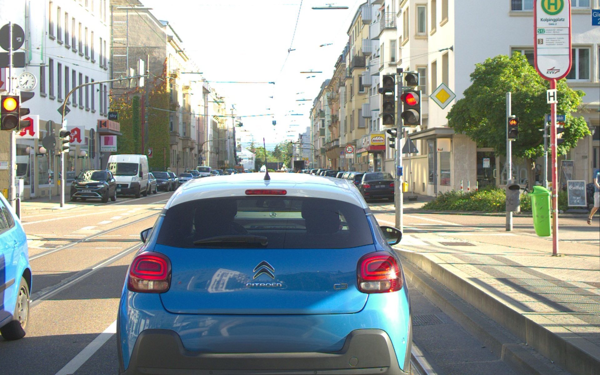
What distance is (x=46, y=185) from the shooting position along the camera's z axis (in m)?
53.1

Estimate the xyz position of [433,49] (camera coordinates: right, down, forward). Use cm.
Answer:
(721, -706, 5681)

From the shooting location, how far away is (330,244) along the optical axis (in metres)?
5.94

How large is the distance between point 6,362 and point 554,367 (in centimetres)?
423

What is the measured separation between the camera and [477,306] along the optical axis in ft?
35.9

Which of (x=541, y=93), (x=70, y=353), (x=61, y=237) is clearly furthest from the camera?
(x=541, y=93)

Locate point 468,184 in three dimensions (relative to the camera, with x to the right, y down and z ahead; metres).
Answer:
(7.72, 0.05, 48.40)

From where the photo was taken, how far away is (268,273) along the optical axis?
18.9ft

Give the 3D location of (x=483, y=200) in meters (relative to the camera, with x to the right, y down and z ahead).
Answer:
(6.86, 0.63, 39.61)

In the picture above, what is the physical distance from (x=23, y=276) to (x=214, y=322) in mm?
3851

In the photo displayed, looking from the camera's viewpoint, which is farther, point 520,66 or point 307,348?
point 520,66

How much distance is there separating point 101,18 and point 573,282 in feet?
197

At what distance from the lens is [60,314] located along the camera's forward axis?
1123cm

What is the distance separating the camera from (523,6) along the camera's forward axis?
52648 millimetres

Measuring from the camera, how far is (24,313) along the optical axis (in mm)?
9254

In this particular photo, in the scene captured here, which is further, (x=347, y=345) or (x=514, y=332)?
(x=514, y=332)

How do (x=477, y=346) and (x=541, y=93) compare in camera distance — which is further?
(x=541, y=93)

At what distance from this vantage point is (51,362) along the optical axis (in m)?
8.42

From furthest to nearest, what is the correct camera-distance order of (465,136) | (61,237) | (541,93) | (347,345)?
1. (465,136)
2. (541,93)
3. (61,237)
4. (347,345)

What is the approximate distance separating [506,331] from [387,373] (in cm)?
375

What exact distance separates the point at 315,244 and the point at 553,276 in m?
7.12

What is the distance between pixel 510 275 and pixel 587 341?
4.73m

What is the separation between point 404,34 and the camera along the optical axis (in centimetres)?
7217
